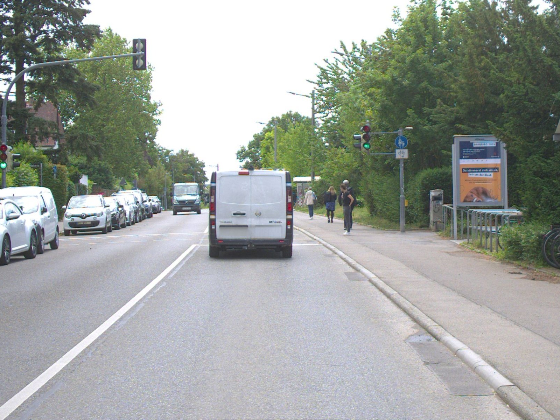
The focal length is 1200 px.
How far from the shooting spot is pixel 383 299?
16455 millimetres

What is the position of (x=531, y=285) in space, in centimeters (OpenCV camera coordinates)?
(380, 113, 1811)

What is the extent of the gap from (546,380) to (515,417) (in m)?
1.26

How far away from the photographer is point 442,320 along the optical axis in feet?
44.2

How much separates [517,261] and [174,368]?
1482 cm

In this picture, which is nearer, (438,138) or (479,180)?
(479,180)

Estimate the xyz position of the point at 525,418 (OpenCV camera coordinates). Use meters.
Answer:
(1.63, 1.38, 7.96)

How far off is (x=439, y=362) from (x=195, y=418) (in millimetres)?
3248

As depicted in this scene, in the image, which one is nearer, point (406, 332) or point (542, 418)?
point (542, 418)

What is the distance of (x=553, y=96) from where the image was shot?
72.5 ft

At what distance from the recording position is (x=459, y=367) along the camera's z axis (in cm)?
1032

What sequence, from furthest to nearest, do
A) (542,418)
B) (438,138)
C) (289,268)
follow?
1. (438,138)
2. (289,268)
3. (542,418)

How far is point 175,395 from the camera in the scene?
29.0 ft

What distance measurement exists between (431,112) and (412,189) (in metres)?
3.36

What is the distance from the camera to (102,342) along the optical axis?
469 inches

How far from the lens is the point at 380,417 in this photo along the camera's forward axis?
8.05m

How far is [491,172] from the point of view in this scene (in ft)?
111

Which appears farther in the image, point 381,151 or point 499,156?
point 381,151

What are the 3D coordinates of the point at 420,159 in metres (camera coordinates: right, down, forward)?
(5.20, -1.87, 44.38)

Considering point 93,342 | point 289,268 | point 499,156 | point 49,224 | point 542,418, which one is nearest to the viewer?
point 542,418

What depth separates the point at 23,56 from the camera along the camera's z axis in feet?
245

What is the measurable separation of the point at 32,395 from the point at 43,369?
49.4 inches

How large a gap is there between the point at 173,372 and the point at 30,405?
175 centimetres
